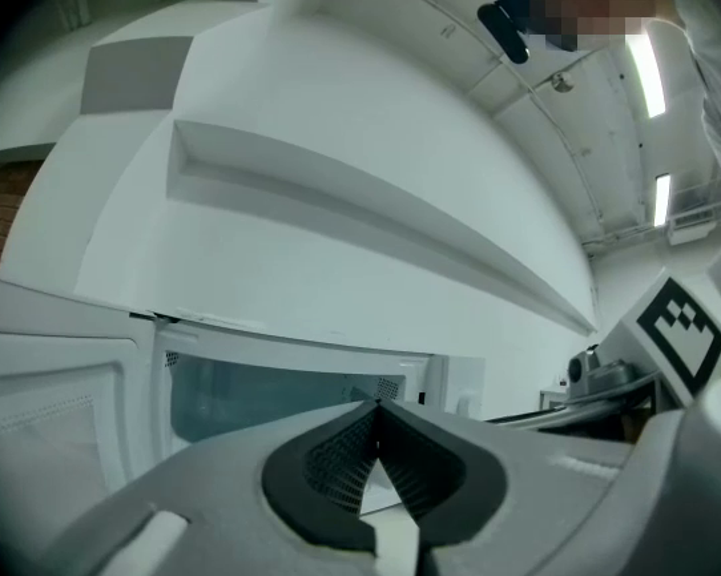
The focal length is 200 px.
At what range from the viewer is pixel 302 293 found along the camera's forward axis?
0.56 m

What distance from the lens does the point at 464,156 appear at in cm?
82.5

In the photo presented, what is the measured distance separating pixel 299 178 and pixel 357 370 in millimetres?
601

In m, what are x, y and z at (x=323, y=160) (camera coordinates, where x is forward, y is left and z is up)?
(0.509, 0.105, 0.353)

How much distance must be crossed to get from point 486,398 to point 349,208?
1.04 m

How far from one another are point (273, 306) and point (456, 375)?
464 millimetres

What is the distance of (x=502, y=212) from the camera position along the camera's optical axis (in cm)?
86.4

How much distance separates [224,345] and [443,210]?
703mm

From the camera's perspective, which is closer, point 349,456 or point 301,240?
point 349,456

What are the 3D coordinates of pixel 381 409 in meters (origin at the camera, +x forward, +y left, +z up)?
(0.095, -0.010, -0.064)

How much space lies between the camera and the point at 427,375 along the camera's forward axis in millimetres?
263

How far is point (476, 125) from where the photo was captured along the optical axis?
1062 mm

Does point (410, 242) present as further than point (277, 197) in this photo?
Yes

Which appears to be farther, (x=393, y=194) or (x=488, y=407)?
(x=488, y=407)

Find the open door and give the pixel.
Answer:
[39,403]

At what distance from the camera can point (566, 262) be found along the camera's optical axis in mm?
1402

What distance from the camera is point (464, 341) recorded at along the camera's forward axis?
2.558 feet

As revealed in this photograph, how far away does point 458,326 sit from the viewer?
77.7cm
